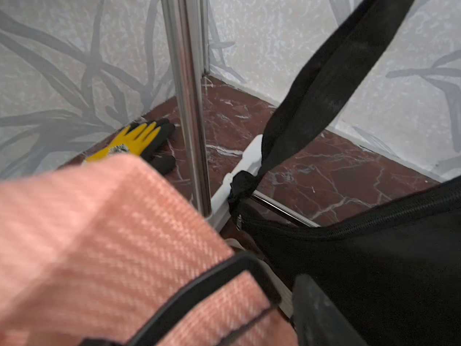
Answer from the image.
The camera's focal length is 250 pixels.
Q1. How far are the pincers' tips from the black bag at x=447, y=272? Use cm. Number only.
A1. 16.0

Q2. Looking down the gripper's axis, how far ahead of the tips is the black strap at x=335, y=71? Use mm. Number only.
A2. 85

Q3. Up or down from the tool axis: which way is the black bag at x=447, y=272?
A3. down

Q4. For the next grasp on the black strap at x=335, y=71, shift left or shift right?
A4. right

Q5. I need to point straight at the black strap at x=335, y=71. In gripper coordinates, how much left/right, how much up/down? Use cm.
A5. 6.7 to the right, 5.9 up

